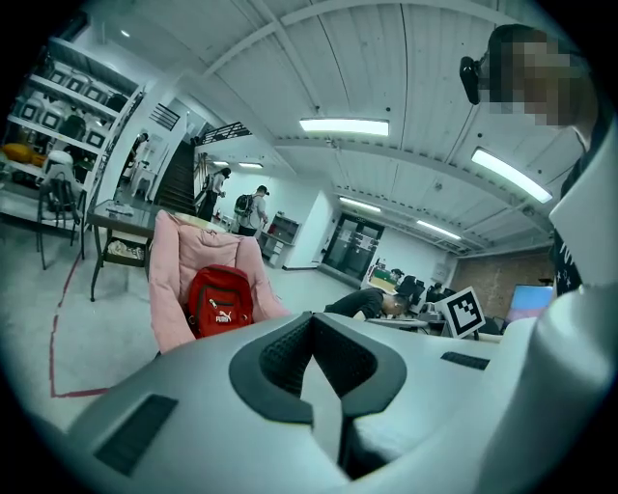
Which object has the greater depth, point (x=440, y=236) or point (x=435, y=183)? Point (x=440, y=236).
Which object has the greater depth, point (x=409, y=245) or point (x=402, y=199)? Point (x=409, y=245).
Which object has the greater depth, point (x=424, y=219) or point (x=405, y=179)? Point (x=424, y=219).
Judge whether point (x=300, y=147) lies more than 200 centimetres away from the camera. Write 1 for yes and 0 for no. 1
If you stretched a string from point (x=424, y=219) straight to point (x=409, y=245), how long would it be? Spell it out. One hundred fifteen centimetres.
